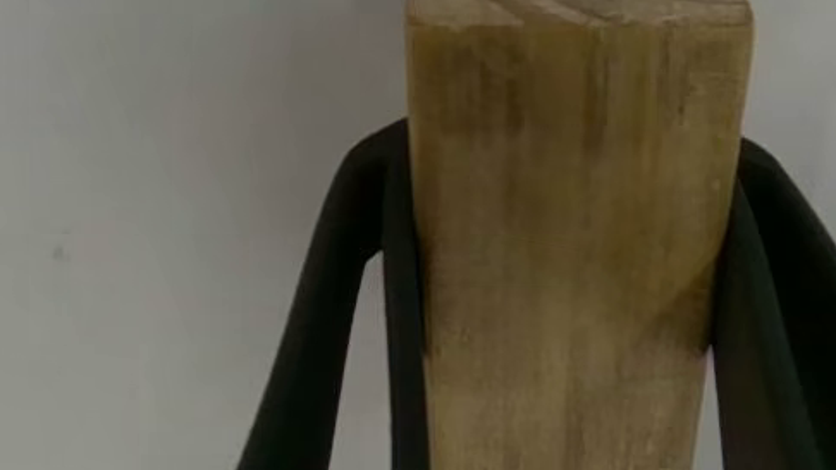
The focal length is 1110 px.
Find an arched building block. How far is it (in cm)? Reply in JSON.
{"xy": [573, 210], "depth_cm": 10.1}
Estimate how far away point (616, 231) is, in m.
0.102
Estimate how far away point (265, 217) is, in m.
0.145
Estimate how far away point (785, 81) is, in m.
0.137
